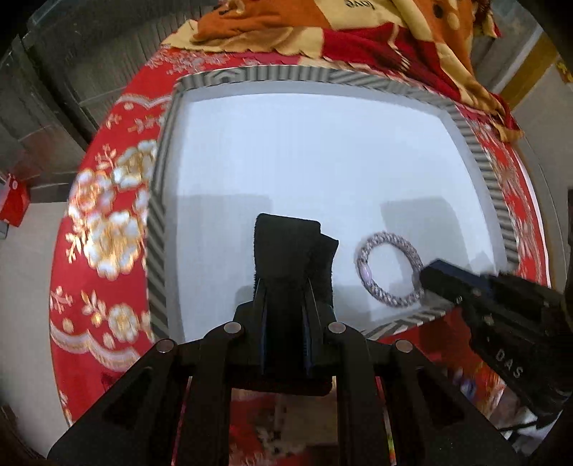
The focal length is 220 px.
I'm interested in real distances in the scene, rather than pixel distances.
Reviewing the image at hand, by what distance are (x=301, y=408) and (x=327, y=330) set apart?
0.074 meters

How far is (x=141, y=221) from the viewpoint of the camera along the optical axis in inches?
5.94

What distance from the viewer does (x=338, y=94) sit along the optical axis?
0.201 meters

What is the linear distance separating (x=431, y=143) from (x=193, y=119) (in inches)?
10.34

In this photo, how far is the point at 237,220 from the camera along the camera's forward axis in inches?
6.10

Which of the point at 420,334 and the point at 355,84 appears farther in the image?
the point at 355,84

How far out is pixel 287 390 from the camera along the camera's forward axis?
0.296 feet

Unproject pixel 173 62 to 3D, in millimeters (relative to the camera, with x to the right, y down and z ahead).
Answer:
(-160, -248, 217)

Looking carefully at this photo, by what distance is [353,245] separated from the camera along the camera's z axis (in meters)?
0.156

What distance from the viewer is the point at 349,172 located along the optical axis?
0.575 feet

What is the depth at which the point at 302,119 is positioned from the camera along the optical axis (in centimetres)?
18.8

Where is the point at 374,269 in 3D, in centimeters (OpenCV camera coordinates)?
(6.7, 2.6, 15.2)

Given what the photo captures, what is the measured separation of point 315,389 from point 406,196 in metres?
0.169

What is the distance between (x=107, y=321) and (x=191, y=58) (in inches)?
13.41

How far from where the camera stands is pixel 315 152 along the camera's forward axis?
17.8 centimetres

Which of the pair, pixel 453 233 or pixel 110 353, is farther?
pixel 453 233

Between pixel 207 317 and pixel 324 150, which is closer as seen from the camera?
pixel 207 317
